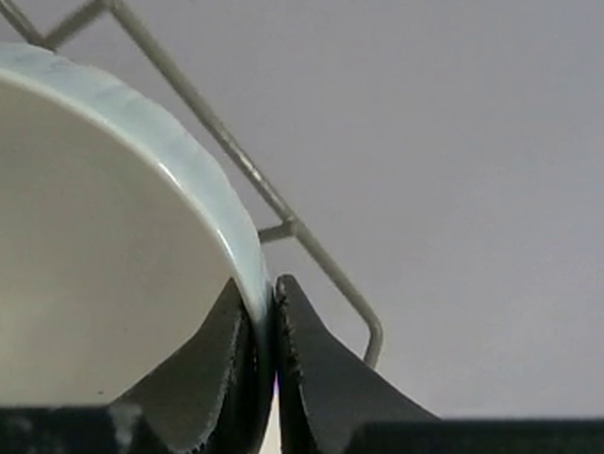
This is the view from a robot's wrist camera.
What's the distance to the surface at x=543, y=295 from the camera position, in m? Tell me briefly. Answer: The surface at x=543, y=295 is at a depth of 0.423 metres.
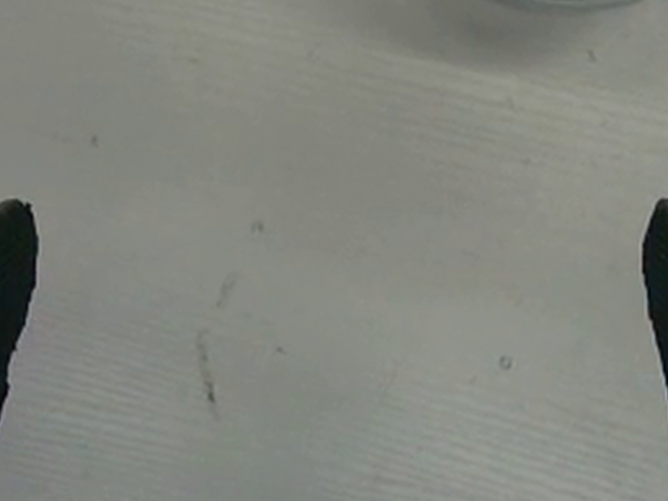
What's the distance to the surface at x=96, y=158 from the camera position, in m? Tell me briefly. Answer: The surface at x=96, y=158 is at a depth of 0.334 metres.
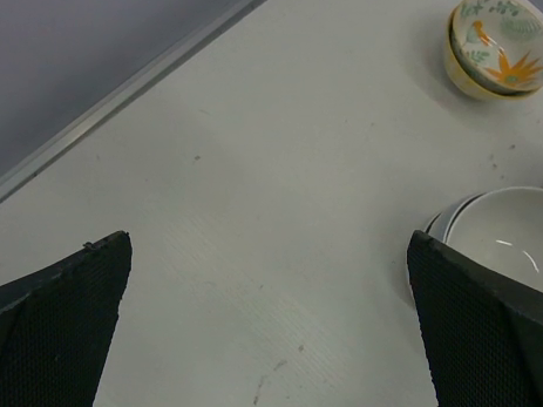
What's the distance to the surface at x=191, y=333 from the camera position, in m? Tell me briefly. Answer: The surface at x=191, y=333 is at a depth of 0.377 metres.
